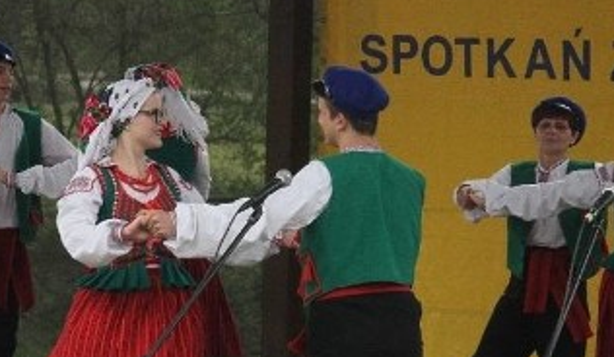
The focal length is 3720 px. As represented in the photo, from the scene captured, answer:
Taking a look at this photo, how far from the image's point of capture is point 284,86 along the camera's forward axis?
14624 mm

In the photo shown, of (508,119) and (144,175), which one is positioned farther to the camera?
(508,119)

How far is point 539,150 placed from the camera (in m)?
12.5

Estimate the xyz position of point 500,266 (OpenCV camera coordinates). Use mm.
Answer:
(710, 325, 13682)

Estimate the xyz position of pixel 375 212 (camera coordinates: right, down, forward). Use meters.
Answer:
(0.16, 0.08, 8.72)

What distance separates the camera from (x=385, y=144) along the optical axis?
13.8m

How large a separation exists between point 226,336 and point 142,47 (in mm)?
2869

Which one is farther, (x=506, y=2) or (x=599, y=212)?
(x=506, y=2)

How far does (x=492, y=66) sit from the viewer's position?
44.4 ft

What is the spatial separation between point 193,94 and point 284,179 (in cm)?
631

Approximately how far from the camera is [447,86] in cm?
1365

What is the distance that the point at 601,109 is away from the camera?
13.2 m

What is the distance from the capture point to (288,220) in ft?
28.4

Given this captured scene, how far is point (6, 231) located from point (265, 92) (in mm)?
1771

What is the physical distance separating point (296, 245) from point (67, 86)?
605 centimetres

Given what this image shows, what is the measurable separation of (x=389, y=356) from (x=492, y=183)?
3387 millimetres

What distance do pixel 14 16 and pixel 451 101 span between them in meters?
2.35

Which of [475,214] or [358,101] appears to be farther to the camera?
[475,214]

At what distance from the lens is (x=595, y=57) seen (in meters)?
13.2

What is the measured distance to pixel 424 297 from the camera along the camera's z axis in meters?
13.9

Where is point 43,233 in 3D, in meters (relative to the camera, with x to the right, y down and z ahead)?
(-1.08, 0.23, 15.19)
